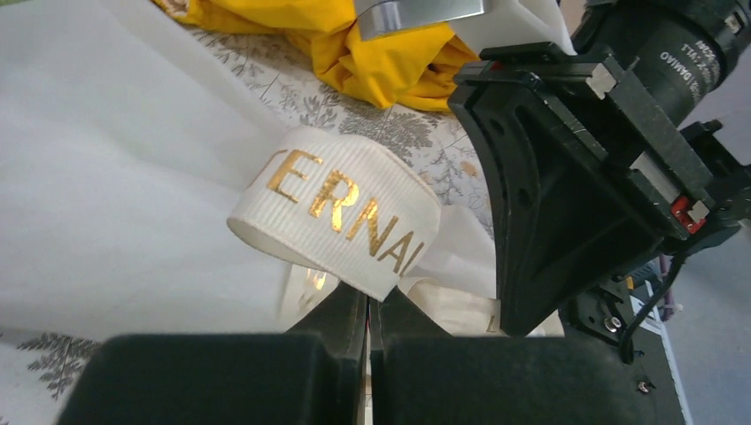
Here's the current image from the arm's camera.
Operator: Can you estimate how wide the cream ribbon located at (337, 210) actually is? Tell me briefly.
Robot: The cream ribbon located at (337, 210): about 1.1 in.
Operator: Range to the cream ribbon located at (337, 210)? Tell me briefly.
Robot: Approximately 2.9 in.
